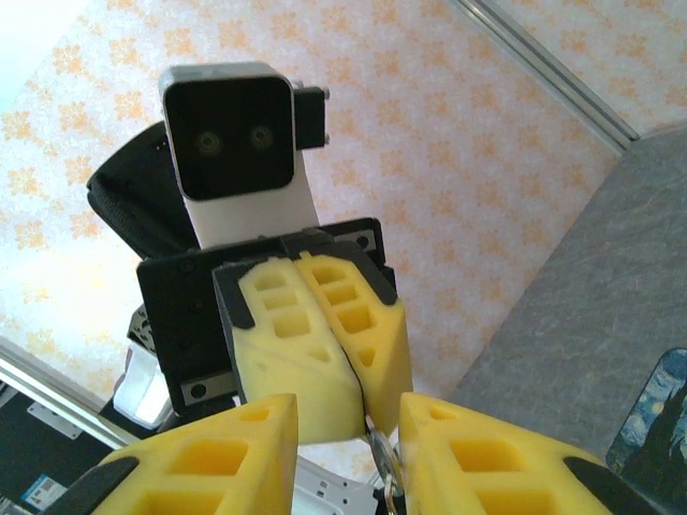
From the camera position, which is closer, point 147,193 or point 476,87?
point 147,193

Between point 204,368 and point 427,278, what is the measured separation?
69.9 cm

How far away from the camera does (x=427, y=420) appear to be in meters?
0.076

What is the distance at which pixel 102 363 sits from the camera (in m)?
0.768

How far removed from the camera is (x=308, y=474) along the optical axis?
1.558ft

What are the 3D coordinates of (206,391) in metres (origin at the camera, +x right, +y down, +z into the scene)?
(-0.057, 0.056, 0.169)

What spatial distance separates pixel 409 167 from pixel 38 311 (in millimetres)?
730

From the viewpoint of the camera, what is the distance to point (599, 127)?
0.837 m

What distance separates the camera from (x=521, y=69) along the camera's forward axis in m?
0.820

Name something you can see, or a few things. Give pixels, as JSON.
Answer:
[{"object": "key", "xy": [381, 464]}]

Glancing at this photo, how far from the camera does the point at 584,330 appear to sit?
1.955 feet

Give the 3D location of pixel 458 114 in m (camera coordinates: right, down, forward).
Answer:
(0.215, -0.271, 0.812)

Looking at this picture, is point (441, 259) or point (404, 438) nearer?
point (404, 438)

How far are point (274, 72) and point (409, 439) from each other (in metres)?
0.120

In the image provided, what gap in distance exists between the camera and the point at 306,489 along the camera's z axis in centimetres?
45.7

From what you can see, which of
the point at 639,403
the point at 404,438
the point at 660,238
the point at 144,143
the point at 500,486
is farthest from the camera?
the point at 660,238

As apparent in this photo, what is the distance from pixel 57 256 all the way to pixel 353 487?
641 millimetres

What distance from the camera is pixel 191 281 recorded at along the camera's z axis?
154 millimetres
